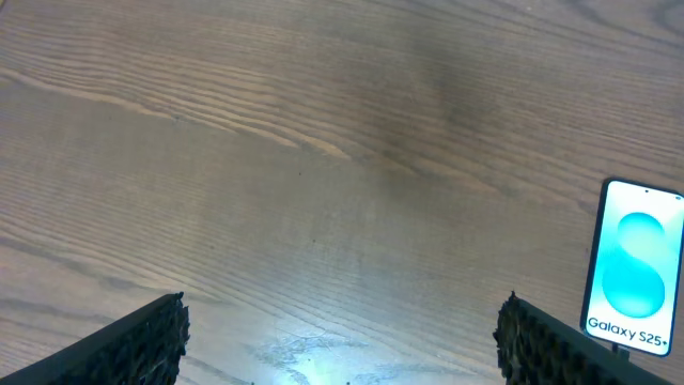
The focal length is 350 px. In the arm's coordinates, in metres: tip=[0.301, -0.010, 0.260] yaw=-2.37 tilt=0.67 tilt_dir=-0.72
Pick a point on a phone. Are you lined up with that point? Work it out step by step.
Phone: pixel (635, 265)
Going straight down, the gripper lands at: (357, 280)
Offset right in the image ≈ 0.268 m
Offset up in the image ≈ 0.018 m
Image right, in the arm's axes = (cos(yaw), sin(yaw)) = (cos(-2.37), sin(-2.37)) = (-0.717, -0.697)
Image up, in the arm's axes = (-sin(yaw), cos(yaw)) = (0.697, -0.717)
Move = offset right × image right + offset up × image up = 0.268 × (-0.717, -0.697) + 0.018 × (0.697, -0.717) = (-0.180, -0.200) m
Goal = tip + move = (0.301, -0.010) + (-0.180, -0.200) = (0.121, -0.210) m
Length of the move = √((-0.180)² + (-0.200)²) = 0.269 m
Lined up (within 0.02 m)? 0.269 ≥ 0.02, so no
